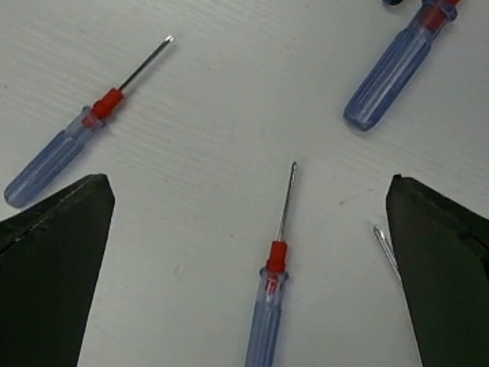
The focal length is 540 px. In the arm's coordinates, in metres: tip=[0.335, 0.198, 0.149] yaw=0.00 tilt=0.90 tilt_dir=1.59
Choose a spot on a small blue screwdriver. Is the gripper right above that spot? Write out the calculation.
Small blue screwdriver: at (267, 298)
Spot straight below the gripper: (257, 163)
Error right in the picture: about 0.005 m
Error up in the picture: about -0.071 m
Picture right, in the arm's axes = (cos(yaw), sin(yaw)) = (cos(0.00), sin(0.00)) = (1.000, 0.000)
Picture up, in the arm's axes = (-sin(yaw), cos(yaw)) = (0.000, 1.000)
Move = error right * picture right + error up * picture up = 0.005 * (1.000, 0.000) + (-0.071) * (0.000, 1.000) = (0.005, -0.071) m
Goal = tip + move = (0.335, 0.198) + (0.005, -0.071) = (0.340, 0.127) m
Distance to move = sqrt(0.005^2 + (-0.071)^2) = 0.071 m
Lined up (within 0.02 m)? 0.071 >= 0.02, so no
